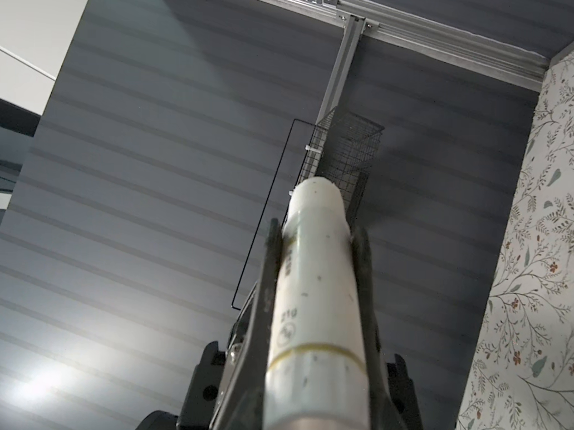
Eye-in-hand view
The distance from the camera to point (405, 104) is 0.73 m.
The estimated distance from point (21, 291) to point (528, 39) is 1.07 m.
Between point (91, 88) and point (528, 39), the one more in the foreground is point (528, 39).
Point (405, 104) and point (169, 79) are 0.48 m apart.
